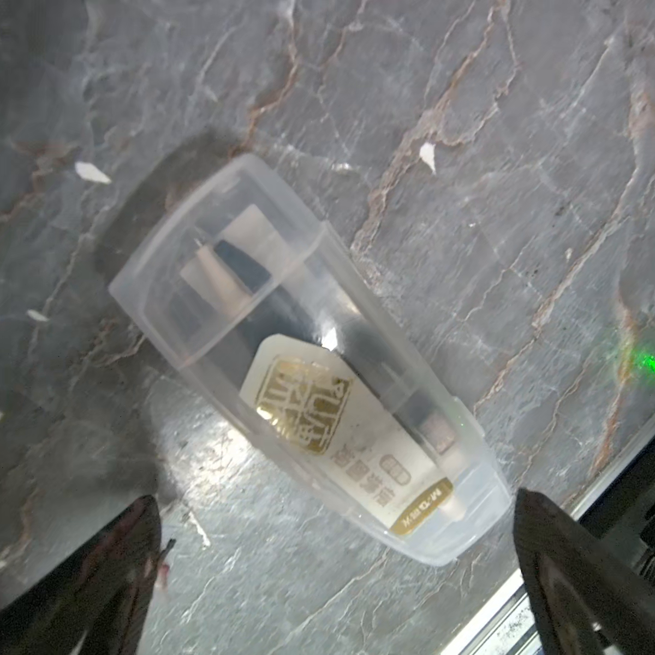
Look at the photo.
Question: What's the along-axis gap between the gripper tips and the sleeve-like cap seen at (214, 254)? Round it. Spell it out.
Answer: One inch

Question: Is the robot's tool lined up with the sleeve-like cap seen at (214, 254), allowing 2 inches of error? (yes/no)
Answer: No

